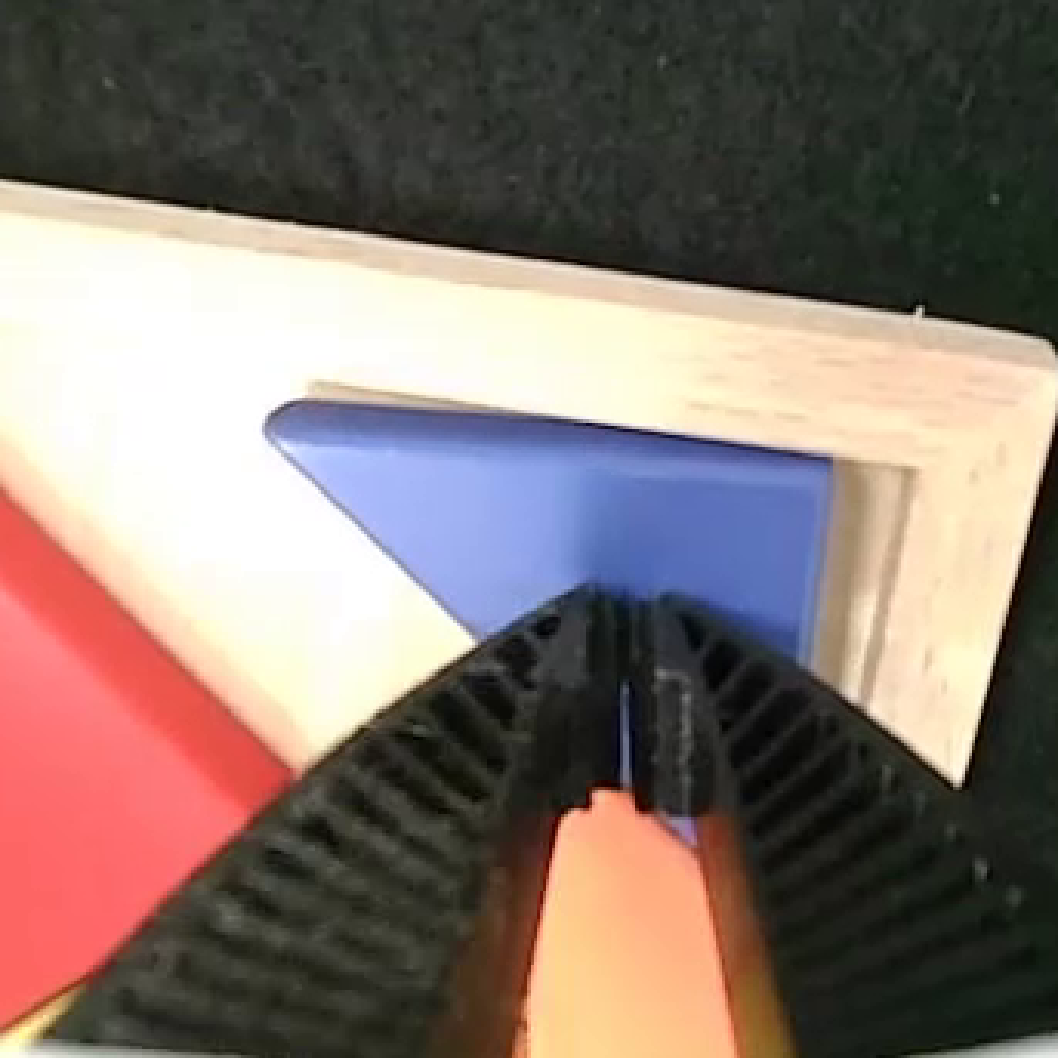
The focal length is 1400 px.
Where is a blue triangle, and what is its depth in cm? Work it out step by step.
Position in the image: (504, 510)
Edge pixels: (346, 512), (822, 553)
Apparent size = √((822 - 346)² + (553 - 512)²) = 478 px
Real size ≈ 4.2 cm
Distance = focal length × real size / apparent size = 1400 × 4.2 / 478 = 12.3 cm
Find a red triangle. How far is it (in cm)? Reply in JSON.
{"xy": [4, 763], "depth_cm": 13.1}
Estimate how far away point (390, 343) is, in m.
0.116
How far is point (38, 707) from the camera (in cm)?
12.8
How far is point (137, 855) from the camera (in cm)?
13.4
